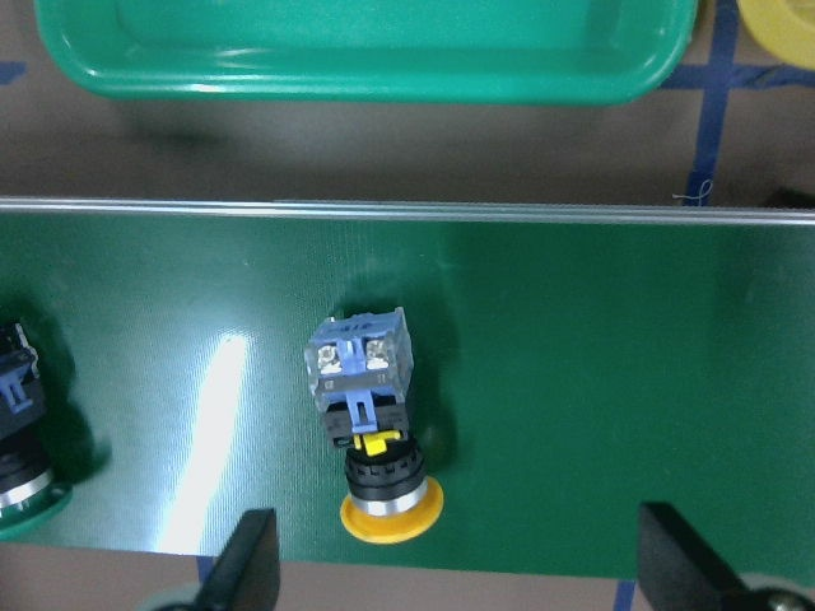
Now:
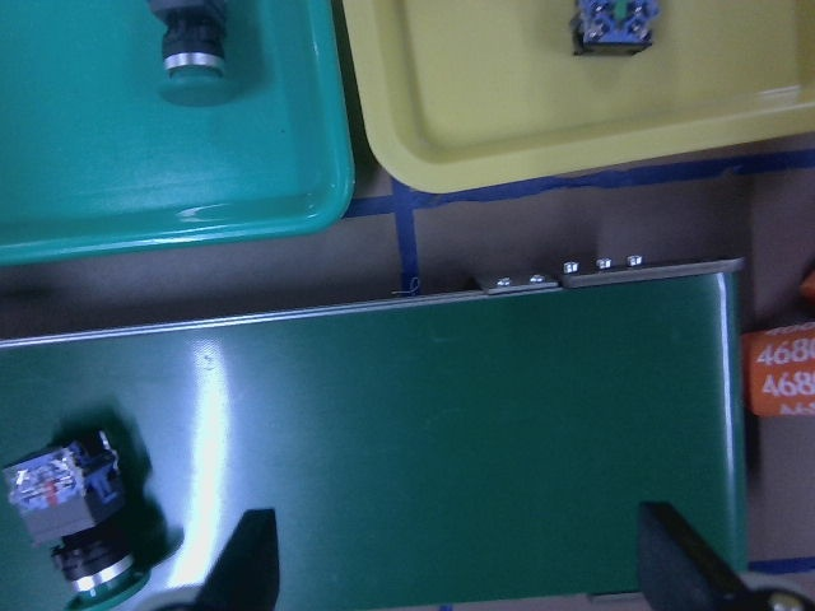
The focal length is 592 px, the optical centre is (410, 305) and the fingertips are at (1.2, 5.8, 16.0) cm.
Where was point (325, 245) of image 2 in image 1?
[599, 122]
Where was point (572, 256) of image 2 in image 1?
out of view
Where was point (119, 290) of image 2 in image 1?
[323, 151]
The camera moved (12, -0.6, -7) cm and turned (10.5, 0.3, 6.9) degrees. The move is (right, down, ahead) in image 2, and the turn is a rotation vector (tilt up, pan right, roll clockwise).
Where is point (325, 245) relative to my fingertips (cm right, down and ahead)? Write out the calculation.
In image 1: (599, 122)
Lens distortion: small
With the camera's turn undone = (599, 122) rotated by (-10.5, -0.3, -6.9) degrees = (572, 216)
Disparity in x = 572 − 325 = 247 px
Pixels from centre = 572 − 410 = 162 px
Depth = (focal length × move right − pixels from centre × move ahead) / disparity = (592 × 12 − 162 × (-7)) / 247 = (7104 − (-1134)) / 247 = 8238 / 247 = 33.4 cm
Right of the camera = (x − centre x) × depth / focal length = (325 − 410) × 33.4 / 592 = -4.8 cm
Down from the camera = (y − centre y) × depth / focal length = (245 − 305) × 33.4 / 592 = -3.4 cm
From the fingertips = (right, down, depth) − fingertips = (-4.8, -3.4, 33.4) − (1.2, 5.8, 16.0) = (-6.0, -9.2, 17.4) cm
Between the fingers? no
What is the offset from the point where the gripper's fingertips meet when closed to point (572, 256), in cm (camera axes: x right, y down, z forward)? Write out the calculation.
In image 1: out of view, so can't triangulate
Estimated depth ≈ 32.8 cm
Right of the camera = (x − centre x) × depth / focal length = (572 − 410) × 32.8 / 592 = 9.0 cm
Down from the camera = (y − centre y) × depth / focal length = (256 − 305) × 32.8 / 592 = -2.7 cm
From the fingertips = (right, down, depth) − fingertips = (9.0, -2.7, 32.8) − (1.2, 5.8, 16.0) = (7.8, -8.5, 16.8) cm
Between the fingers? no
